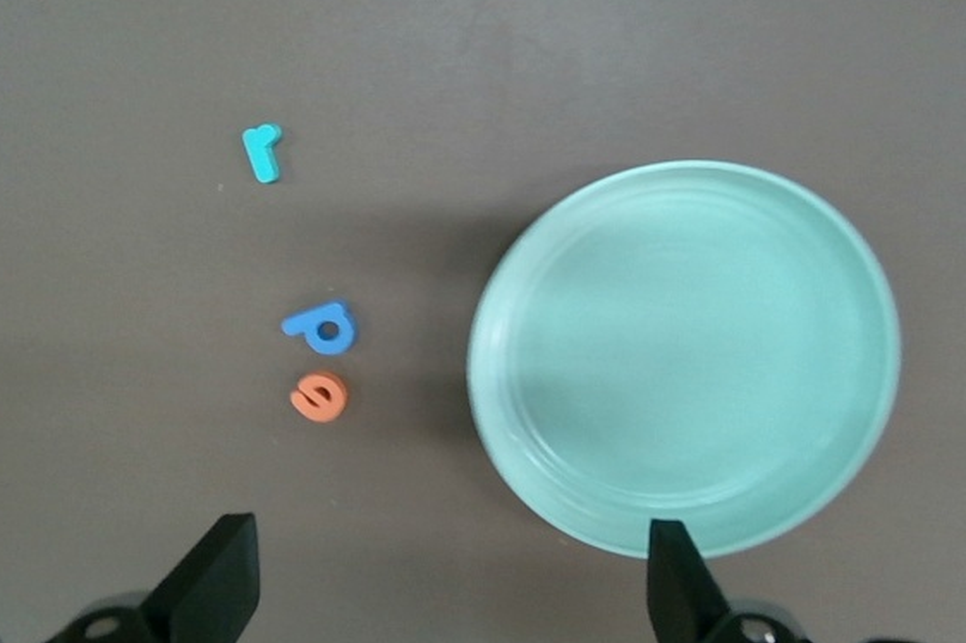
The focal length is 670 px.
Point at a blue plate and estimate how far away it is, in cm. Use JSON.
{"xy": [683, 351], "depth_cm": 33.2}
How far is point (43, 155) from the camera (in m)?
0.322
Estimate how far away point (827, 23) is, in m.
0.295
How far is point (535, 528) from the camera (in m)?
0.362
